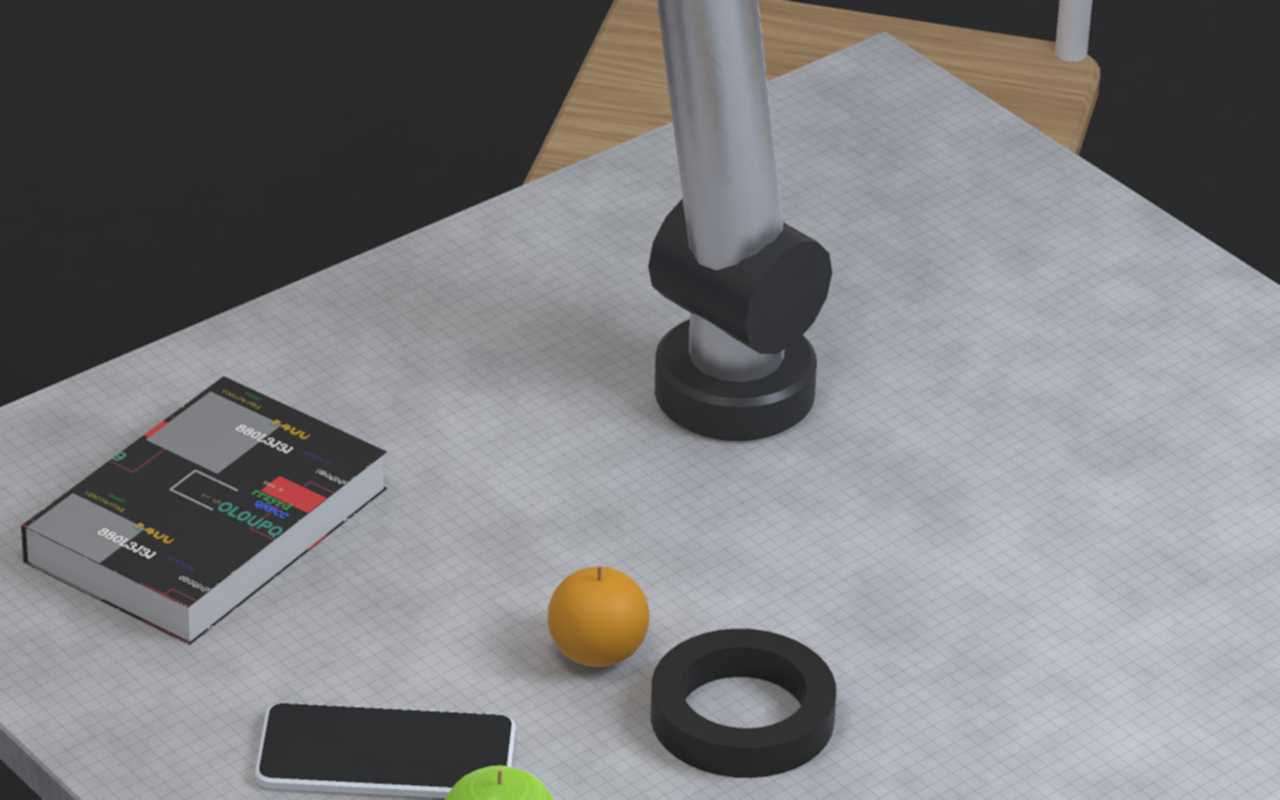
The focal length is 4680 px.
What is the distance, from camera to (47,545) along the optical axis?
9.618 feet

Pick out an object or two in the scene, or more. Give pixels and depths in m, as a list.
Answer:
- phone [378,749]: 2.804 m

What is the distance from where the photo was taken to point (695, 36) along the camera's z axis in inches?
113.27

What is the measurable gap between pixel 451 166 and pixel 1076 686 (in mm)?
1993

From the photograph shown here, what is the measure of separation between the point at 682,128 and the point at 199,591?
419mm

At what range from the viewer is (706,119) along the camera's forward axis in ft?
9.592

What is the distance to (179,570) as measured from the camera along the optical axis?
2.901 meters

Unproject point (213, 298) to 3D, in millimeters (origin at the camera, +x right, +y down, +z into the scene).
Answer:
(-417, -99, 4577)

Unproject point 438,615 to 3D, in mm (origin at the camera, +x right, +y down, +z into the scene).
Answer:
(-126, 134, 2920)

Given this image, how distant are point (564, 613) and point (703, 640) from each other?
0.088 meters

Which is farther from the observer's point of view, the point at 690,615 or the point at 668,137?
the point at 668,137

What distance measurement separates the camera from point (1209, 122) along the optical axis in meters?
4.876

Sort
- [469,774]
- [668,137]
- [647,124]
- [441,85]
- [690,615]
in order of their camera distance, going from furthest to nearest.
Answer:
1. [441,85]
2. [647,124]
3. [668,137]
4. [690,615]
5. [469,774]

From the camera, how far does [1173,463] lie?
306.6 cm

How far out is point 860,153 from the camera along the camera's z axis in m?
3.352

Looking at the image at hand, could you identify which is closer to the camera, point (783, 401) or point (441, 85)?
point (783, 401)

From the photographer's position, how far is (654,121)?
4010mm

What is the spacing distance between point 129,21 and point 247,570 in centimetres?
214.7
